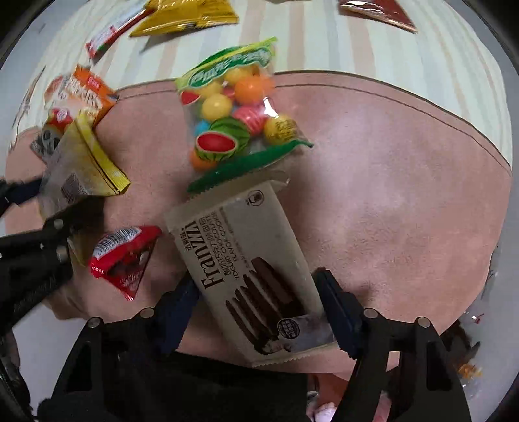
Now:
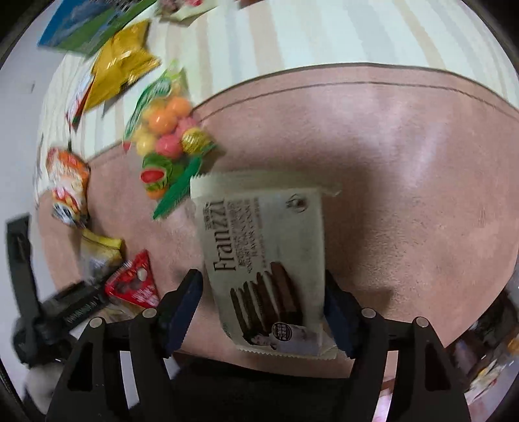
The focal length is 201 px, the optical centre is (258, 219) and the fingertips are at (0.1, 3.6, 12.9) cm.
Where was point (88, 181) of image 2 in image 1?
[106, 112]
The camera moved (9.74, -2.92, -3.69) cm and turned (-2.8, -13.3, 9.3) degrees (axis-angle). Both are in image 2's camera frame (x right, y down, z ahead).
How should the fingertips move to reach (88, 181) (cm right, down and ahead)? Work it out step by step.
In image 1: (106, 112)
Lens distortion: too large to triangulate
Estimated depth ≈ 18.0 cm
Right of the camera ≈ -21.3 cm
Down from the camera ≈ -4.7 cm
From the fingertips = (right, down, depth) - fingertips = (-21.3, -4.7, 18.0) - (0.1, 3.6, 12.9) = (-21.4, -8.3, 5.1) cm
Between the fingers? no
